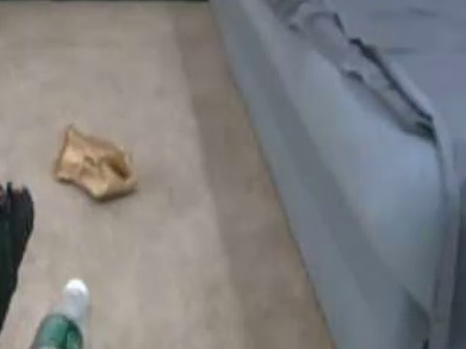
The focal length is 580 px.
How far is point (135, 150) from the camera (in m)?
1.175
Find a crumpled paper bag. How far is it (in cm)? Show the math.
Position in the image: (93, 164)
Edge pixels: (59, 149), (135, 187)
Size in the image = sqrt((135 - 59)^2 + (187 - 149)^2) = 85 px
Real size: about 16.0 cm
Depth = focal length * real size / size in the image = 580 * 16.0 / 85 = 109.2 cm
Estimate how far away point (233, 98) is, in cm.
140.0
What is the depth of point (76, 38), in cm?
161.1
